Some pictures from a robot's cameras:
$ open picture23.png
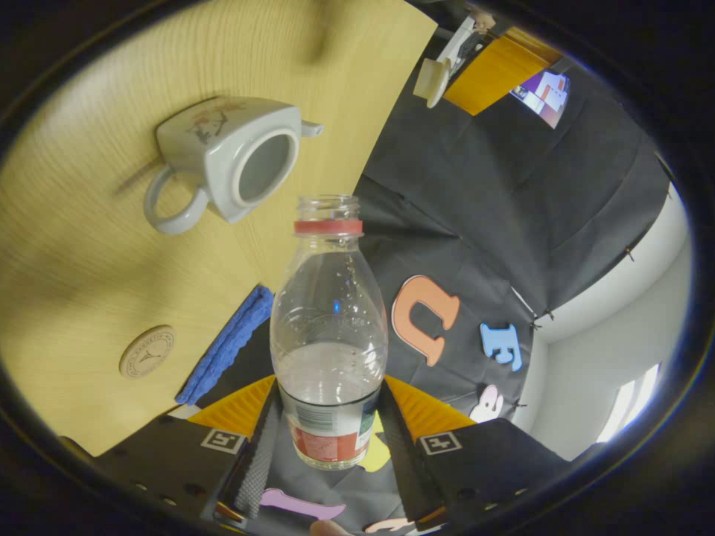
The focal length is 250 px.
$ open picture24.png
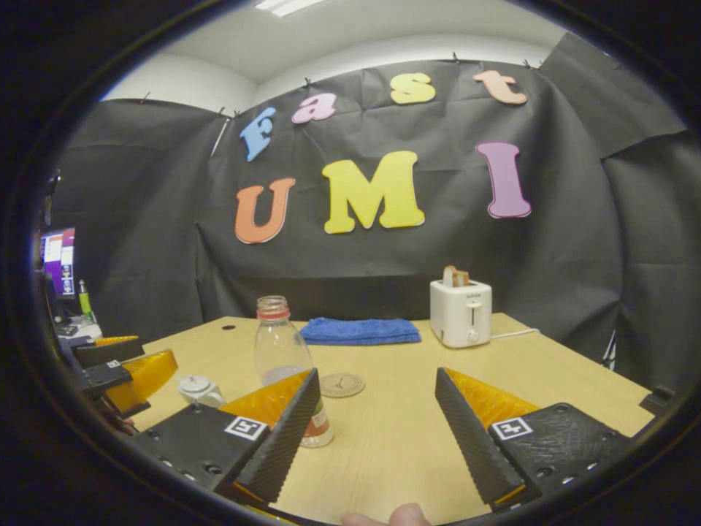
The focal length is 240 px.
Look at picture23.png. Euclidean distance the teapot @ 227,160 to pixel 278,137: 4 centimeters.
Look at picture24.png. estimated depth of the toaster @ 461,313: 46 centimeters.
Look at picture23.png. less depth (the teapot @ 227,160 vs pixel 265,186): The teapot @ 227,160.
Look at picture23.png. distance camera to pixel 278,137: 12 centimeters.
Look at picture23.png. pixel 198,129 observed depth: 8 centimeters.
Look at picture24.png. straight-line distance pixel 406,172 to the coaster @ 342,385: 73 centimeters.
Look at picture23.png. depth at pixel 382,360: 10 centimeters.
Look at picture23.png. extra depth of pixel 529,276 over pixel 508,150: 40 centimeters.
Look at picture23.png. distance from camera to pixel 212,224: 25 centimeters.
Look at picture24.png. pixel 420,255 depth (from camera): 70 centimeters.
